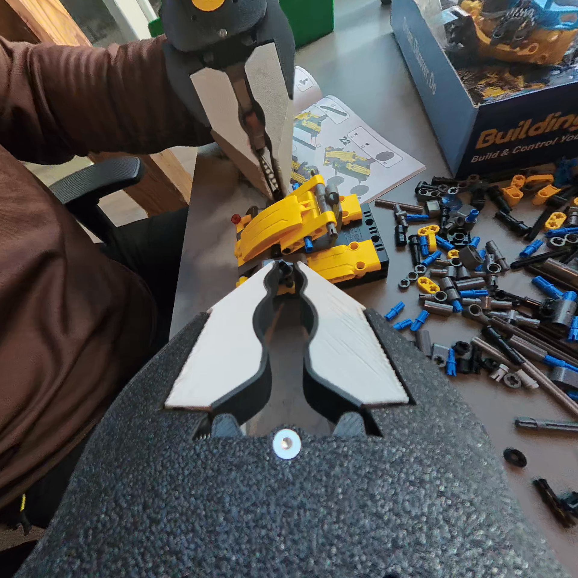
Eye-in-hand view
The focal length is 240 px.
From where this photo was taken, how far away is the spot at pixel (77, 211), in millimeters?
459
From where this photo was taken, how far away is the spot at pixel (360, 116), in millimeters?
276
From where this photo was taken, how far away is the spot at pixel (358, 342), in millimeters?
82
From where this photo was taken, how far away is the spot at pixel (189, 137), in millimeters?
304
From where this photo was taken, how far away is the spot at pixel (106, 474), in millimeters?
50
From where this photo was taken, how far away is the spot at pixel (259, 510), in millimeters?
43
